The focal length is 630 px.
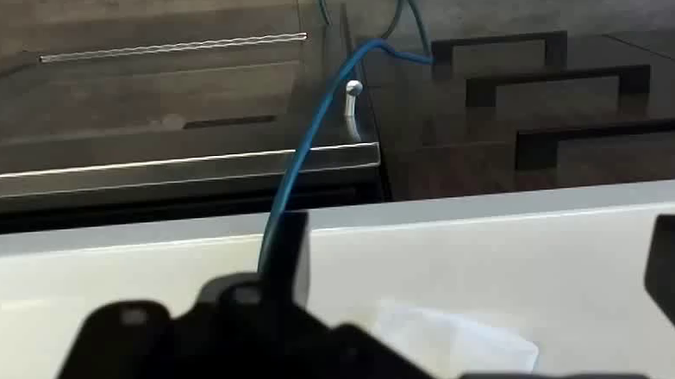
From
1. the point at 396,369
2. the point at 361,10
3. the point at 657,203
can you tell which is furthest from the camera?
the point at 361,10

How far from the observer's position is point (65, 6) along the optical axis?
4.603 ft

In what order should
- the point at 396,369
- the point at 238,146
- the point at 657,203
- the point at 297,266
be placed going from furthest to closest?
the point at 238,146 > the point at 657,203 > the point at 297,266 > the point at 396,369

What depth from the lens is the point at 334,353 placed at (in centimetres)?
9.3

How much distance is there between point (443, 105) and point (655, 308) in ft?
1.310

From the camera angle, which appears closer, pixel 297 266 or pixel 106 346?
pixel 106 346

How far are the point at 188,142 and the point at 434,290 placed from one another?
253mm

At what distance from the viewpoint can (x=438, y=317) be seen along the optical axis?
1.492ft

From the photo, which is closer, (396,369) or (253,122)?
(396,369)

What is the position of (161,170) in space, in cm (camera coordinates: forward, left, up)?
(50.5, 13.9, 1.5)

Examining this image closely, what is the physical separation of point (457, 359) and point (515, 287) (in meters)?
0.071

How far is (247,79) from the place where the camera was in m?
0.787

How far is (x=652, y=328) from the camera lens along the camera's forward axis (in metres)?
0.459

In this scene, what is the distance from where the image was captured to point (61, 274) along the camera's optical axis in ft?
1.474

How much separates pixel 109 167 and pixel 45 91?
37.5 cm

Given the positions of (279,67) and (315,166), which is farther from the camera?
(279,67)

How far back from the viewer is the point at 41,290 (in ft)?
1.490

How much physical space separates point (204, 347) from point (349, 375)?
1.38 inches

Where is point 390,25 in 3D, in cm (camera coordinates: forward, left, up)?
(140.1, -11.8, 36.8)

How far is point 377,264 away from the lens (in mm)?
441

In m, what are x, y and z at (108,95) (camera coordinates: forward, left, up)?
(0.763, 0.274, 0.113)

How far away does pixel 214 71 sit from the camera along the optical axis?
850 mm

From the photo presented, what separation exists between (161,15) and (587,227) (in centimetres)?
118.8
